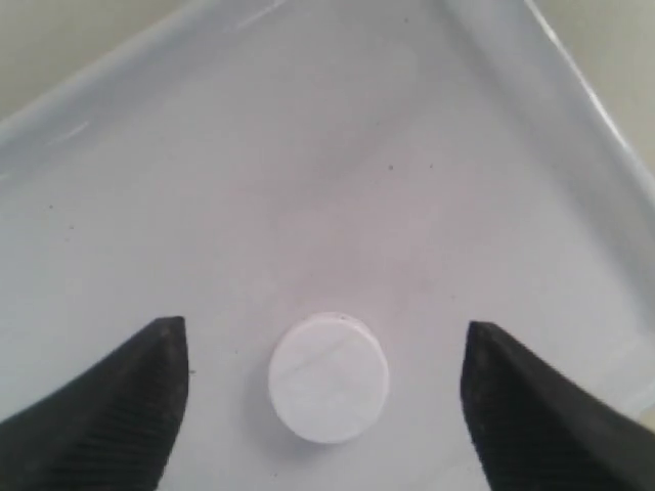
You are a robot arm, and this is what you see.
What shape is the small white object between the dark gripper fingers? Round, like a disc
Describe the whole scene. A wrist or gripper camera looks down into a pale, translucent-looking container with raised edges. A small white object lies on its bottom, with a dark gripper finger on either side of it. Small dark specks are scattered over the surface.
How far from the camera would you say the bottle cap near x=329, y=376 is (m)? Format: JSON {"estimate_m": 0.161}
Give me the range from the camera to the point at x=517, y=314. Use m. Format: JSON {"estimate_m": 0.169}
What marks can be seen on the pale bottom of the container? Small scattered dark specks
The point at x=343, y=145 is how far from the camera (m)? Format: JSON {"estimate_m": 0.174}
